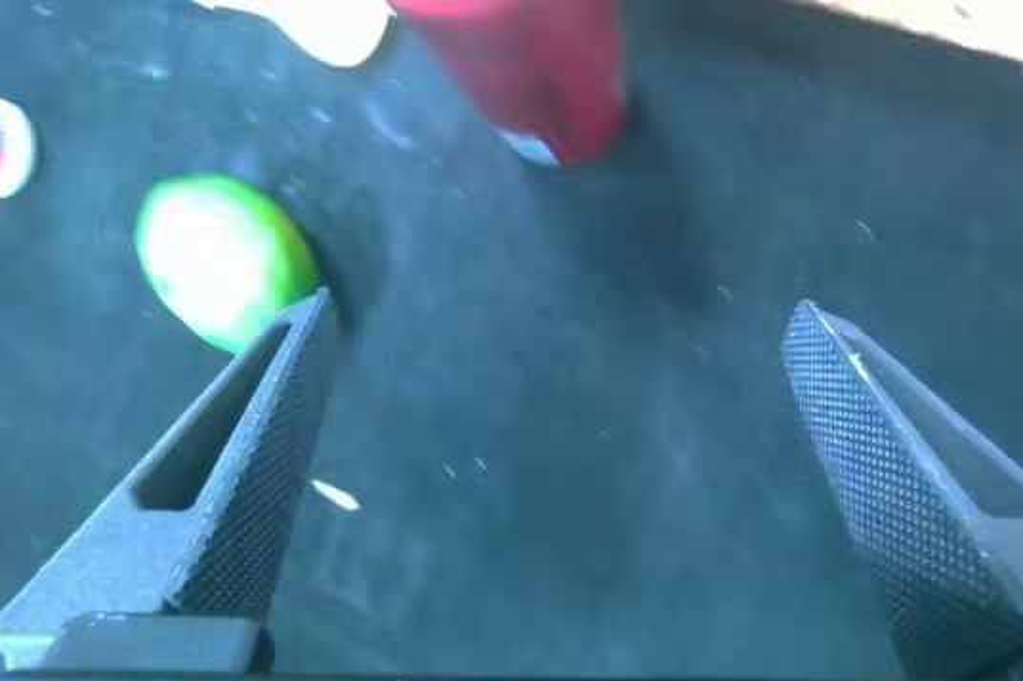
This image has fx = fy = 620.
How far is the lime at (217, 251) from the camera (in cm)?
25.0
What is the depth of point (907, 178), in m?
0.229
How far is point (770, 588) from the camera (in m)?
0.246
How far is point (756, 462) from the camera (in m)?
0.246
